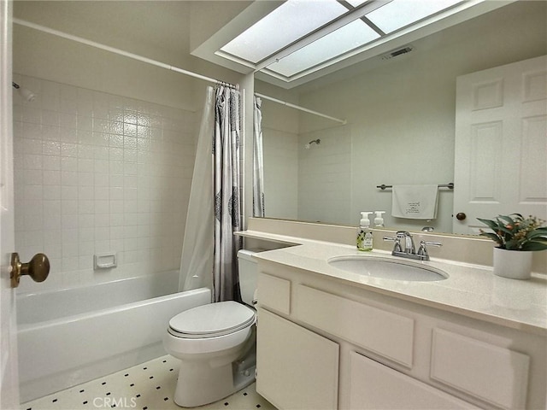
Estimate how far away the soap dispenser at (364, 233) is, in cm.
132.8
